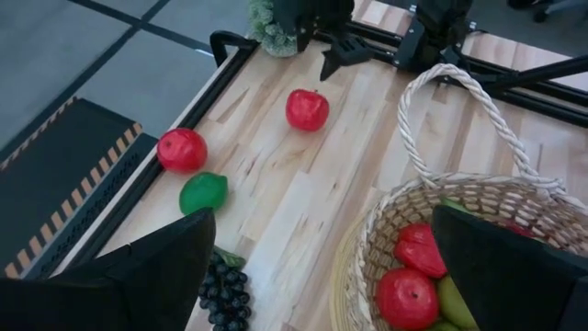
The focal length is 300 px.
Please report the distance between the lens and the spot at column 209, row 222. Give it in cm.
roughly 10.1 centimetres

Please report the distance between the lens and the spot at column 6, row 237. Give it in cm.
roughly 136.8 centimetres

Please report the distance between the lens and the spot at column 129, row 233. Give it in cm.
roughly 50.0 centimetres

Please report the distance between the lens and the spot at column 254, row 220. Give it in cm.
roughly 50.7 centimetres

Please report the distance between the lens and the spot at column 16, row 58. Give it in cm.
roughly 190.4 centimetres

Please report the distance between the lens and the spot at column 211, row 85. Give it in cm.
roughly 62.7 centimetres

